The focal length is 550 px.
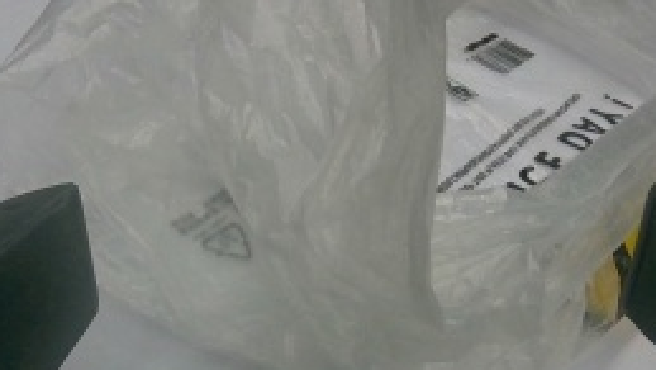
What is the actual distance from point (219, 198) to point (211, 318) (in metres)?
0.05

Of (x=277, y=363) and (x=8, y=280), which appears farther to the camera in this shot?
(x=277, y=363)

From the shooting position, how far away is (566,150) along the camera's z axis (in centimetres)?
24.3

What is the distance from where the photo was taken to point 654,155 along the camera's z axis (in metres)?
0.17

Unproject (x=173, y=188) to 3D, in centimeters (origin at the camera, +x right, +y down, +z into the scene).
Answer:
(-5.4, 0.1, 19.1)

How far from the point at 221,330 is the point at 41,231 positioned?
0.292ft

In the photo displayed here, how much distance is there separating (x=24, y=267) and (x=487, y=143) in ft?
0.67

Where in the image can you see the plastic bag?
(358, 155)

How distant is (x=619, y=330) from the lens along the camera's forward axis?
0.18 metres

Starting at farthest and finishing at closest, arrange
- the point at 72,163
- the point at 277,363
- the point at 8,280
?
the point at 72,163, the point at 277,363, the point at 8,280

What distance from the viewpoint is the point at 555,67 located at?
295 mm

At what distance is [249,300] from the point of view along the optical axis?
166 mm

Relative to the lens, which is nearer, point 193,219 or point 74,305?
point 74,305

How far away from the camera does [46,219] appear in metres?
0.08

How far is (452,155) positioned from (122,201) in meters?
0.13

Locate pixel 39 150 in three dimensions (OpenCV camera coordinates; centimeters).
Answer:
(-8.9, -1.0, 16.9)

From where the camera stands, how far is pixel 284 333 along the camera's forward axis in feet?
0.52

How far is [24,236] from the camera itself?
0.238 feet
